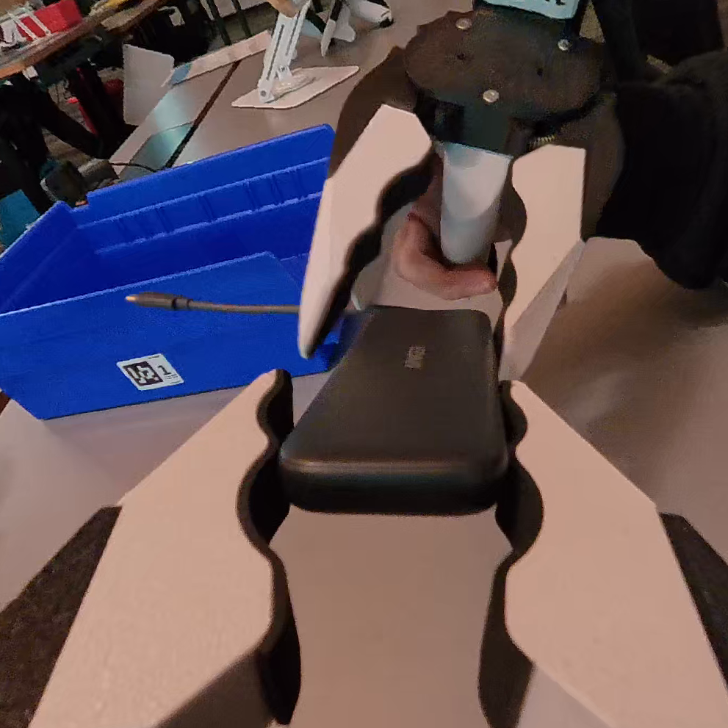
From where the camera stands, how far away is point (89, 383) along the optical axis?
0.468 m

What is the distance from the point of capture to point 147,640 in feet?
0.228

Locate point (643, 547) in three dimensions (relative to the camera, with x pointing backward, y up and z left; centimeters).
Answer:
(-8.2, -2.7, -4.1)

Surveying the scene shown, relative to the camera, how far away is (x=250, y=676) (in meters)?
0.065

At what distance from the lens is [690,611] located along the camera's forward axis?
71 mm

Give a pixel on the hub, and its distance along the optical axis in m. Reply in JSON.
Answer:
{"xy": [395, 412], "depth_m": 0.112}

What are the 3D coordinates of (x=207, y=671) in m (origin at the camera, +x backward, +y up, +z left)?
(-0.065, -0.036, 0.018)

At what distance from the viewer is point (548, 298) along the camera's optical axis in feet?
0.631

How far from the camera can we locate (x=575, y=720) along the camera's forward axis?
5.9 centimetres

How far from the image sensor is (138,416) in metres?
0.467

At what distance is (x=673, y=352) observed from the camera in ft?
1.119

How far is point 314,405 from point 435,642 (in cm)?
18.1
